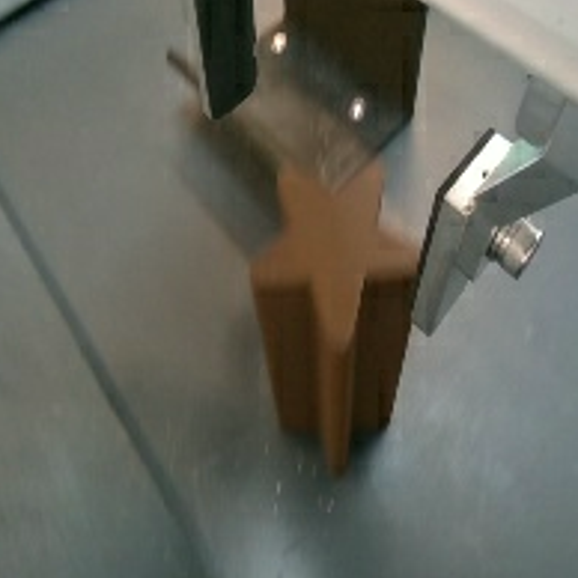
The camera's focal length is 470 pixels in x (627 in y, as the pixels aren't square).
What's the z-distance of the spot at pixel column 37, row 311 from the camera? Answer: about 24 cm
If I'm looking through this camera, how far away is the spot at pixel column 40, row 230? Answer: about 29 cm
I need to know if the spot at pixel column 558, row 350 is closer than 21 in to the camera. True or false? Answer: true
